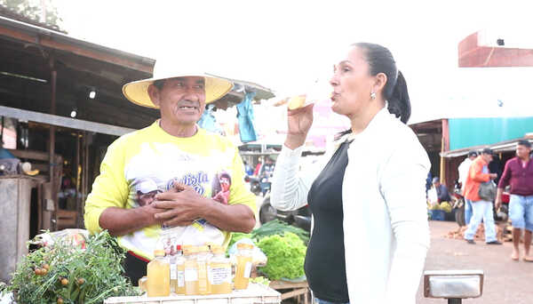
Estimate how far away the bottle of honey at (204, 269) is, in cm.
196.7
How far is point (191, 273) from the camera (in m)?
1.956
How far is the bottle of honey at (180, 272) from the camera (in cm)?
198.2
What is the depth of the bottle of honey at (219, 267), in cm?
196.6
